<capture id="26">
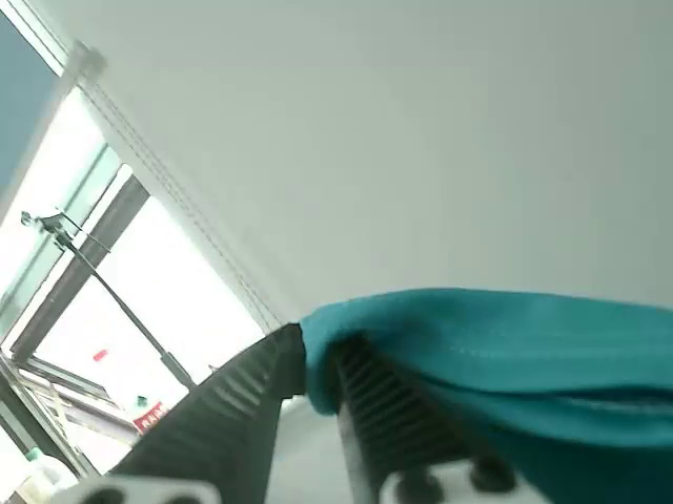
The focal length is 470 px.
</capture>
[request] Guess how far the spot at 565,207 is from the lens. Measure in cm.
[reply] Approximately 46.2cm.
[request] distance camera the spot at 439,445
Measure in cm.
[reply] Approximately 8.5cm.
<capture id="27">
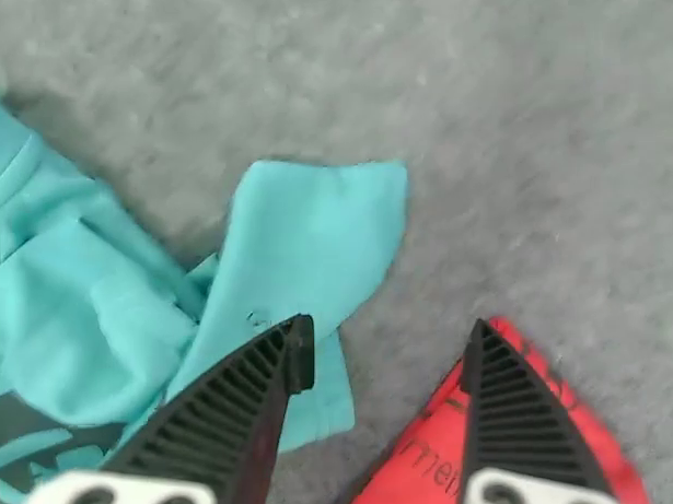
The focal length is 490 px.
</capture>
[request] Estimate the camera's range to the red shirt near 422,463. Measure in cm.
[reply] Approximately 24.9cm.
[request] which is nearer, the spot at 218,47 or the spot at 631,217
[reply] The spot at 218,47.
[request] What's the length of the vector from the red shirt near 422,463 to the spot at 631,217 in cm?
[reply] Approximately 18.5cm.
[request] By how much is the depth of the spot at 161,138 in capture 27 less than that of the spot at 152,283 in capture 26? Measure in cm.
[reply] 79.1cm.
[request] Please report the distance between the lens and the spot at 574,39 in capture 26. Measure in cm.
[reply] Approximately 42.4cm.
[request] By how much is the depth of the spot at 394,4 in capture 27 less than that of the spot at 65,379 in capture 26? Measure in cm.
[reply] 89.4cm.
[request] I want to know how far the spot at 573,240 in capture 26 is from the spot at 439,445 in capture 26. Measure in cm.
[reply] Approximately 43.3cm.
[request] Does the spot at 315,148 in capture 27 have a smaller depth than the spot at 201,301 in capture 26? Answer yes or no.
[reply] Yes.
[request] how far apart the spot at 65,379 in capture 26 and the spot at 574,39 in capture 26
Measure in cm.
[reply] Approximately 121.1cm.
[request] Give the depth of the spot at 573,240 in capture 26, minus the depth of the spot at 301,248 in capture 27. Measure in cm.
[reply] 22.5cm.
